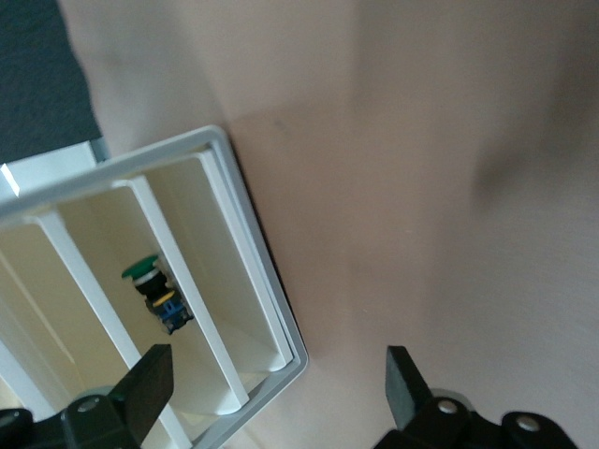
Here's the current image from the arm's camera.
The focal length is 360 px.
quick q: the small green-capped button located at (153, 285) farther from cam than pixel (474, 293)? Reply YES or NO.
YES
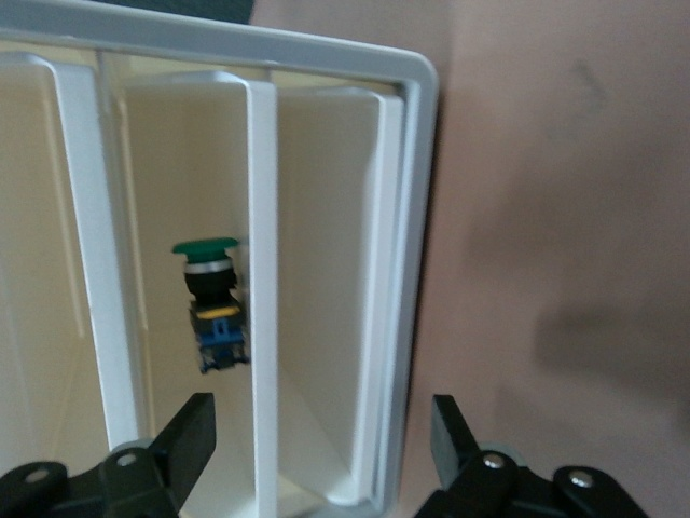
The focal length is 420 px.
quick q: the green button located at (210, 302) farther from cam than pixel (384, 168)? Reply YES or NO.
YES
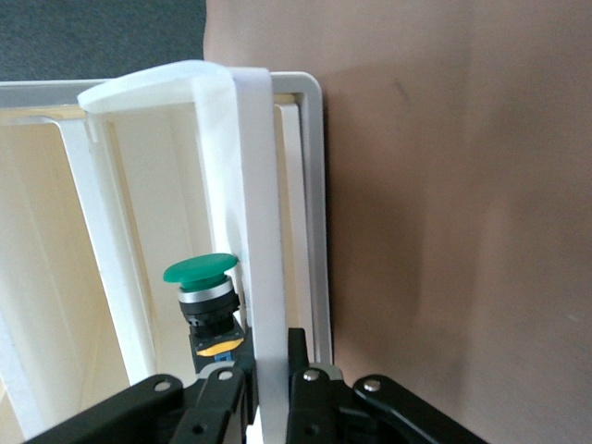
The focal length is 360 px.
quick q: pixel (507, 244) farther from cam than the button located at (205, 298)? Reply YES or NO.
NO
